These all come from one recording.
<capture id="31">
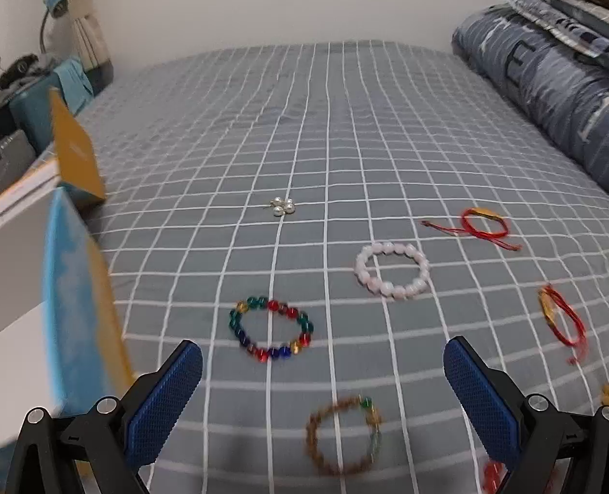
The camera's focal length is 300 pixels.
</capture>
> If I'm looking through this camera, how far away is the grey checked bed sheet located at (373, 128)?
0.529 metres
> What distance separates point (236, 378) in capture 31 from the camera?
0.213 metres
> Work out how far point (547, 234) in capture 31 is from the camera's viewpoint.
0.298 metres
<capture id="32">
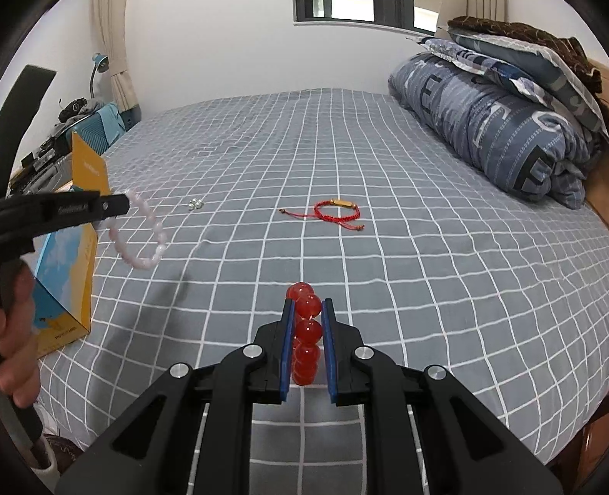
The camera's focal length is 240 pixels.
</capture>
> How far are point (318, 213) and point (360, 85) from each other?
0.992 metres
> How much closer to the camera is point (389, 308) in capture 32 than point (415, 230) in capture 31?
0.087 metres
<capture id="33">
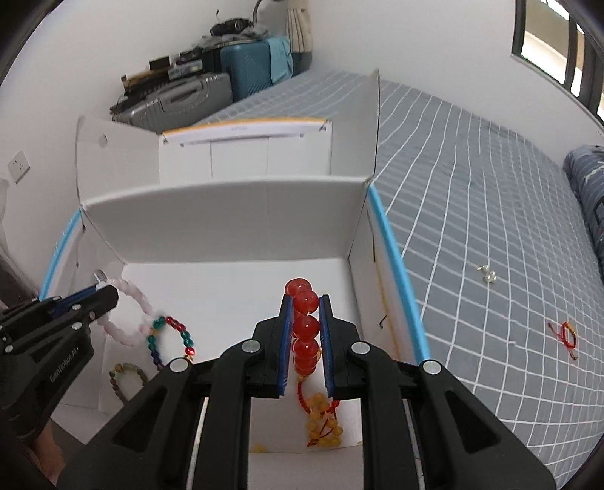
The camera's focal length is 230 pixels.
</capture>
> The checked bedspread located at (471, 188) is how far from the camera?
0.444 metres
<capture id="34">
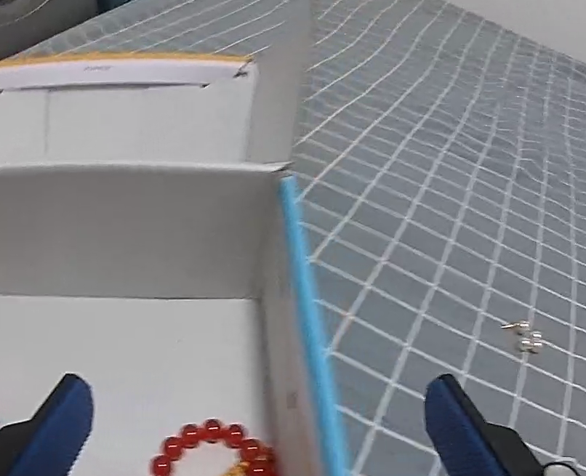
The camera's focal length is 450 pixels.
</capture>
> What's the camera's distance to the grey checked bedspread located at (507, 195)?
0.515 metres
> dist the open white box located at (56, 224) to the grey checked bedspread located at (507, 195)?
0.494 metres
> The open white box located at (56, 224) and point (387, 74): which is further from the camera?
Point (387, 74)
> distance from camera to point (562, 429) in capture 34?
0.282 metres
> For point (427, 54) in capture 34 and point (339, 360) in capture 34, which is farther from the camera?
Point (427, 54) in capture 34
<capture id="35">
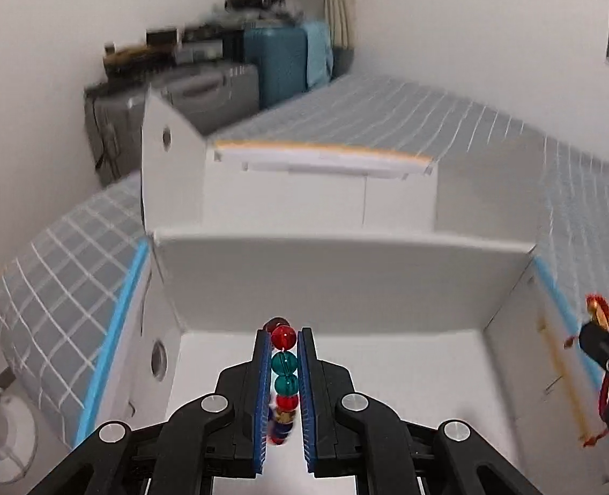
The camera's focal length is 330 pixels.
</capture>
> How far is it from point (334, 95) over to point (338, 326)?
0.865 metres
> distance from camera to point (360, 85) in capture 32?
0.940 metres
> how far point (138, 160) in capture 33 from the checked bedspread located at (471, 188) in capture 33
0.696 metres
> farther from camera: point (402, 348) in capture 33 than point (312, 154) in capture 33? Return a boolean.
False
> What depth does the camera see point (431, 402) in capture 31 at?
0.187 metres
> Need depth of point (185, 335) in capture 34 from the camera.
0.299 metres
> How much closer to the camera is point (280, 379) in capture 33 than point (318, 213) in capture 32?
0.275 metres
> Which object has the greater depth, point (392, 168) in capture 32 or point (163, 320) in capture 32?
Point (392, 168) in capture 32
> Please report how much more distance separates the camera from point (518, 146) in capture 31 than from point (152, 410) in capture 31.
0.427 metres
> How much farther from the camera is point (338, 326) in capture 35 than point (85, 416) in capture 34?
0.206 metres
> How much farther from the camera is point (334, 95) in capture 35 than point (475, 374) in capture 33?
0.776 metres
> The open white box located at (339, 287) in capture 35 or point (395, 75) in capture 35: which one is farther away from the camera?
Point (395, 75) in capture 35
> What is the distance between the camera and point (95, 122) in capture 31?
0.716 metres
